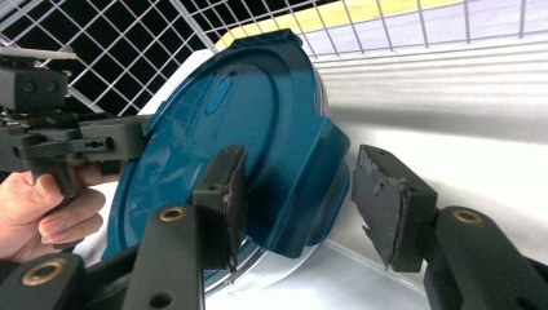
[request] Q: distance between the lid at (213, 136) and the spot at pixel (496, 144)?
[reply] 14.5 cm
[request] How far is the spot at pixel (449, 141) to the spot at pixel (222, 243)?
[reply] 13.5 cm
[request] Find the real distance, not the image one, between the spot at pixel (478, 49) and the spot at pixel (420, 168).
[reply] 9.4 cm
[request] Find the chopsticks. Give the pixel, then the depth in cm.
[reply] not in the image
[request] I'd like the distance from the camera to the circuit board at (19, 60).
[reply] circuit board not visible
